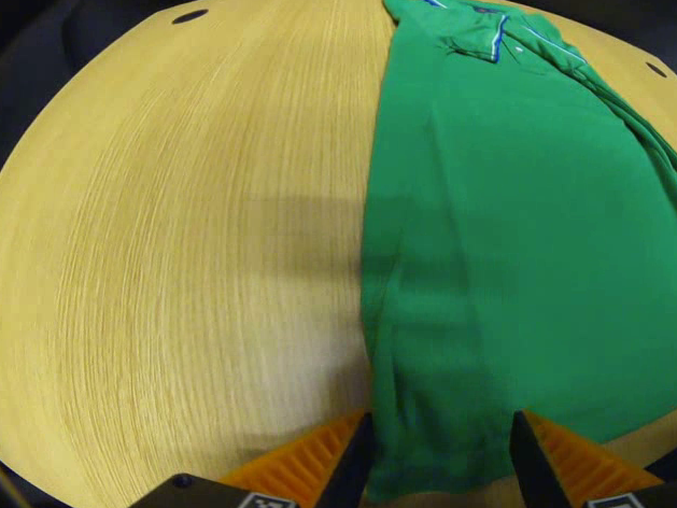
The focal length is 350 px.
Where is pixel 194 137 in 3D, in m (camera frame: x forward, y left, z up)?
(0.199, 0.099, 0.085)

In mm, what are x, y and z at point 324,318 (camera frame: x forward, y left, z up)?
(145, 7, -30)

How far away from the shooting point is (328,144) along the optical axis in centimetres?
19.2

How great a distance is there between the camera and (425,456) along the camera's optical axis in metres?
0.114

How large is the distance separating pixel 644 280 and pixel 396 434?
17.5 centimetres

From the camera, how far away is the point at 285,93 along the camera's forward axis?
21.8cm

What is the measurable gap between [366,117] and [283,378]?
173 millimetres

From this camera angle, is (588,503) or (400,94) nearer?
(588,503)

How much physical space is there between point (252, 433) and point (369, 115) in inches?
8.08

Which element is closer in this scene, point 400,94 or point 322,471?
point 322,471

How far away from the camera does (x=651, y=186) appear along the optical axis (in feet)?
0.592

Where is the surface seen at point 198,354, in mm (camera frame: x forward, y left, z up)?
(138, 65, -46)

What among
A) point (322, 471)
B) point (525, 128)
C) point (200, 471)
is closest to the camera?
point (322, 471)

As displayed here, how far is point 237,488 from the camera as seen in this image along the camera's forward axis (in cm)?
7.1

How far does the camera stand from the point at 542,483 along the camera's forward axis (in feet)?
0.229

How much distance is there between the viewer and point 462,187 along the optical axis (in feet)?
0.568

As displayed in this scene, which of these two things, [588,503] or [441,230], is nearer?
[588,503]

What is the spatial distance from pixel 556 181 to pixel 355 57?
0.641 feet

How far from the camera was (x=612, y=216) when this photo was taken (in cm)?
16.5

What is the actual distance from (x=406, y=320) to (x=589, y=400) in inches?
4.03

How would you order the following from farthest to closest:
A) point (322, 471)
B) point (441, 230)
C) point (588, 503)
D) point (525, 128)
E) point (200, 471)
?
point (525, 128), point (441, 230), point (200, 471), point (322, 471), point (588, 503)

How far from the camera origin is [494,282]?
14.7 centimetres

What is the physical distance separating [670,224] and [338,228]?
236 mm
